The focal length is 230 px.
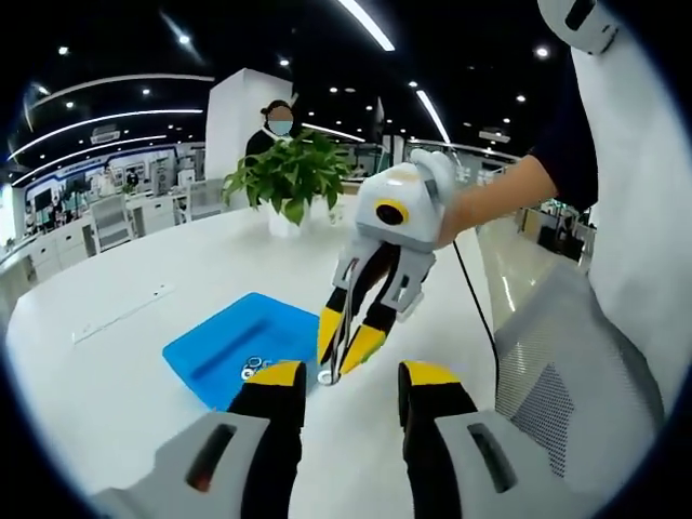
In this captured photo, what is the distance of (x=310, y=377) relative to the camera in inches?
9.43

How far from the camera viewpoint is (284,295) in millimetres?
404

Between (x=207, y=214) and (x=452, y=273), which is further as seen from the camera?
(x=207, y=214)

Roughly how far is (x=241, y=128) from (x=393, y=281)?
3.395m

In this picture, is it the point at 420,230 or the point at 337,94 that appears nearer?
the point at 420,230

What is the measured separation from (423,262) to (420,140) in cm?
609.6

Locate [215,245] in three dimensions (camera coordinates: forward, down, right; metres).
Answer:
(0.612, -0.043, -0.413)

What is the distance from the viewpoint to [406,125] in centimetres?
490.2

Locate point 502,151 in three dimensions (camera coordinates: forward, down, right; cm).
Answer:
(448.5, -281.8, 394.9)

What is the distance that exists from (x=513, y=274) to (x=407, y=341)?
3348mm

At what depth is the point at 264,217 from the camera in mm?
967

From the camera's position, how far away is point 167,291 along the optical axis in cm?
35.9

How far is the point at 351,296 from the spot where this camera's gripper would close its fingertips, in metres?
0.088

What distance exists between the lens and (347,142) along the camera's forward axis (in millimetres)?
5260

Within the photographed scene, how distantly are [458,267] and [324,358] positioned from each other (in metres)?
0.506

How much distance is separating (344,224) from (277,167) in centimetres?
39.0

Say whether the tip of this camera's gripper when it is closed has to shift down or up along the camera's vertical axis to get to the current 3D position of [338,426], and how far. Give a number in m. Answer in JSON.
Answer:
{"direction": "down", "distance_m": 0.106}

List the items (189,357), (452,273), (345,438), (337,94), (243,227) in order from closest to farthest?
(345,438), (189,357), (452,273), (243,227), (337,94)

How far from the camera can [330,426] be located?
0.592 feet

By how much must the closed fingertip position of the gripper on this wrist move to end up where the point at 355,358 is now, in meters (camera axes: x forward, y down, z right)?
(0.053, 0.019, 0.000)

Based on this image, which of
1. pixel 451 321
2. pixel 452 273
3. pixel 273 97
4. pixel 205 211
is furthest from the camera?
pixel 273 97

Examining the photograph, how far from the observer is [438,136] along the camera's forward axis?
4993 millimetres

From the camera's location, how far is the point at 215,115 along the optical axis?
8.615ft

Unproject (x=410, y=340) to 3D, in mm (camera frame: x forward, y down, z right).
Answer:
(311, 116, 87)

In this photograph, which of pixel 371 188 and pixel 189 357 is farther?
pixel 189 357

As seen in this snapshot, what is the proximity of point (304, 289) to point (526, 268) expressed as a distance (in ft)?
12.675

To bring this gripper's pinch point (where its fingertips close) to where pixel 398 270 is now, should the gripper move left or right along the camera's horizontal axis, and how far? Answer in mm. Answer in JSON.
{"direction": "right", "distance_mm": 39}
